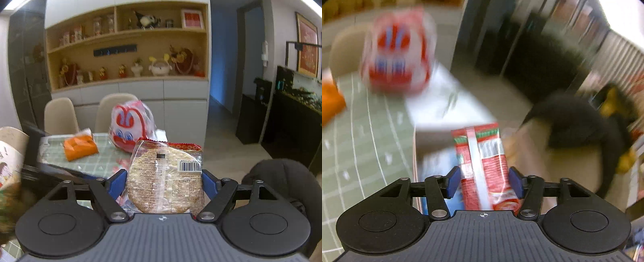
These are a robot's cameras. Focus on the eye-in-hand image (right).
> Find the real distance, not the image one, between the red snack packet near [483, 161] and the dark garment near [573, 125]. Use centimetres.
~45.9 centimetres
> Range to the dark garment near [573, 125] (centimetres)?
~47.4 centimetres
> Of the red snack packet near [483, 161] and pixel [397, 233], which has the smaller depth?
Pixel [397, 233]
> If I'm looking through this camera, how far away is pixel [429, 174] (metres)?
~0.220 metres
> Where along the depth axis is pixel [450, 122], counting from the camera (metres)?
~0.340 metres
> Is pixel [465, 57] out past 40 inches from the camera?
Yes
